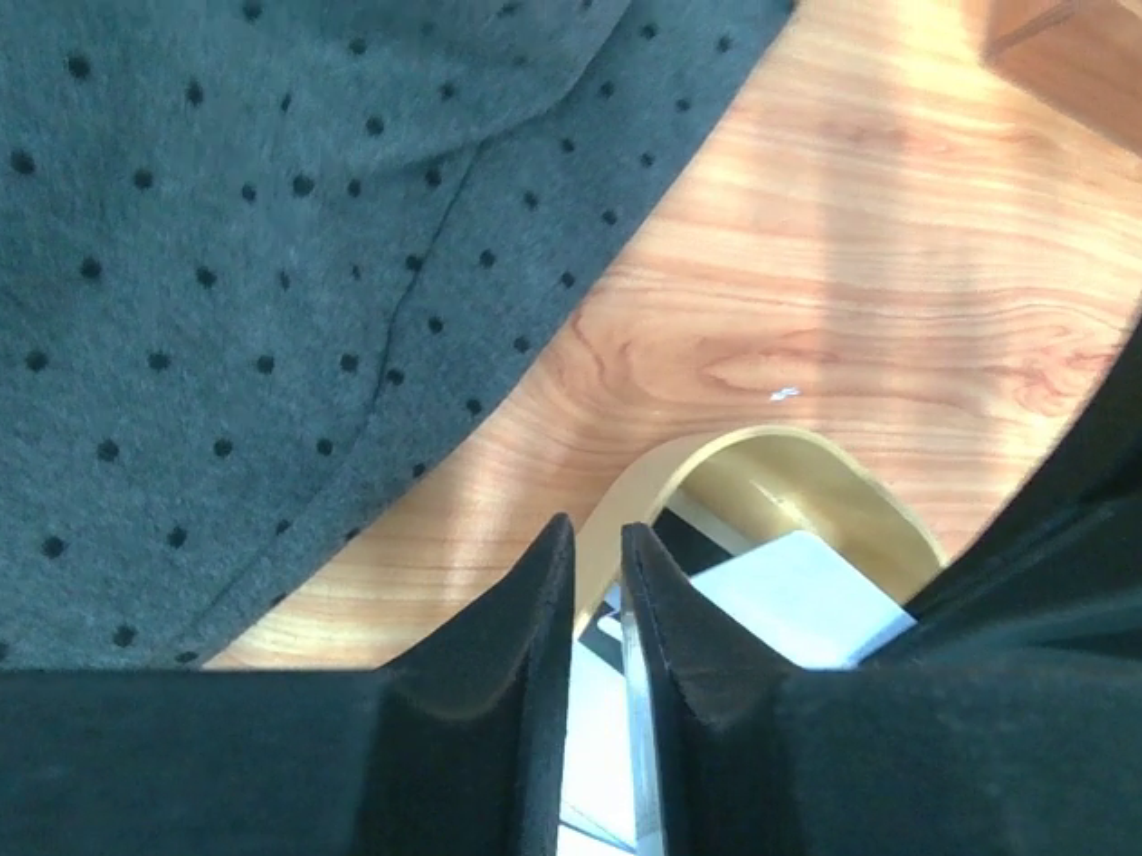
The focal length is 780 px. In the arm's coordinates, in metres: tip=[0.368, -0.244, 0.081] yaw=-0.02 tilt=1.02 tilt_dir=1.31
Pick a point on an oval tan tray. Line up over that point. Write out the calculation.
Oval tan tray: pixel (768, 478)
Going straight down, the gripper lands at: (511, 530)
Gap right in the picture ≈ 0.071 m
Gap up in the picture ≈ 0.016 m
Picture right, in the arm's axes = (cos(yaw), sin(yaw)) = (cos(-0.02), sin(-0.02)) = (1.000, -0.020)
Picture up, in the arm's axes = (-sin(yaw), cos(yaw)) = (0.020, 1.000)
Move = gap right * picture right + gap up * picture up = 0.071 * (1.000, -0.020) + 0.016 * (0.020, 1.000) = (0.071, 0.015) m
Goal = tip + move = (0.368, -0.244) + (0.071, 0.015) = (0.439, -0.229) m
Length of the move = sqrt(0.071^2 + 0.015^2) = 0.073 m
Already lined up (within 0.02 m)? 0.073 >= 0.02, so no
